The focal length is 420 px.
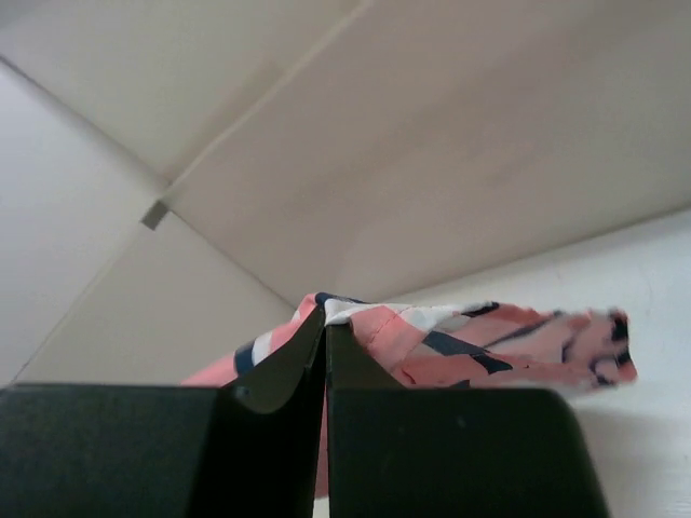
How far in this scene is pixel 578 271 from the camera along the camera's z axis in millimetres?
723

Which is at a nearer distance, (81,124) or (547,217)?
(547,217)

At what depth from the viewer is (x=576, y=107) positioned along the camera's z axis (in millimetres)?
585

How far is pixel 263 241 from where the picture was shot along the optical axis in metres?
1.004

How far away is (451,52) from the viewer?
56.8 cm

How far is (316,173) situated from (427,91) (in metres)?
0.260

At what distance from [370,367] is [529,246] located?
2.589 feet

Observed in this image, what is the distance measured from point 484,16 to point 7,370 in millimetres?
913

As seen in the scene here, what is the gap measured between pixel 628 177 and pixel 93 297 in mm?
992

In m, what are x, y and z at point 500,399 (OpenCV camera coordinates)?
(0.012, 0.011, 0.034)

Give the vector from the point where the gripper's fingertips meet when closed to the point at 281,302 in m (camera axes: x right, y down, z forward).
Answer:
(-0.179, 0.097, 1.052)

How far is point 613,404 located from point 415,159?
46.5 centimetres

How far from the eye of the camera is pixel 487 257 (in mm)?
848

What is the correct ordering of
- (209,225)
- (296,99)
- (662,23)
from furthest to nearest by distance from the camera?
(209,225)
(296,99)
(662,23)

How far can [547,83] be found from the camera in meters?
0.569

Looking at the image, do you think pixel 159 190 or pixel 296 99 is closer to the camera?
pixel 296 99

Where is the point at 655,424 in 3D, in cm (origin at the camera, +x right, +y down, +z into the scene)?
(38.5, 20.3, 52.2)

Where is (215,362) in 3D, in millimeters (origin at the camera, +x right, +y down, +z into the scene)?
(-313, 238, 1006)

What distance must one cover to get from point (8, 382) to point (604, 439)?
3.041 ft

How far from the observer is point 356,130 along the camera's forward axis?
699mm

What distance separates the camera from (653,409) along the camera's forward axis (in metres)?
0.533

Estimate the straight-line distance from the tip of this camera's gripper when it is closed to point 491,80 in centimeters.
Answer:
55.0

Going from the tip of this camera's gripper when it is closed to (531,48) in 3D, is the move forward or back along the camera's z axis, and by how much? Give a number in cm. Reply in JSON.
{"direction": "forward", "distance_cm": 39.0}

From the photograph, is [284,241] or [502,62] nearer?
[502,62]

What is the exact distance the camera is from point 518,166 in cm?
67.7

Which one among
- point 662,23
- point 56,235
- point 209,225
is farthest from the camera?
point 209,225

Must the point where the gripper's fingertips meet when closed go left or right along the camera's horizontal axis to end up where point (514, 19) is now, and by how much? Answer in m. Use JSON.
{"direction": "right", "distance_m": 0.214}
